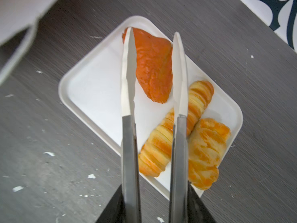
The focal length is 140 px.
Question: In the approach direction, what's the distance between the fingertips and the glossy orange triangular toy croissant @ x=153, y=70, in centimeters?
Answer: Roughly 17.3cm.

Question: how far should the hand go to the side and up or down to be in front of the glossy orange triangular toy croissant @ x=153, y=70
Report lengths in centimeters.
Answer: Left by 0.3cm, then up by 4.4cm.

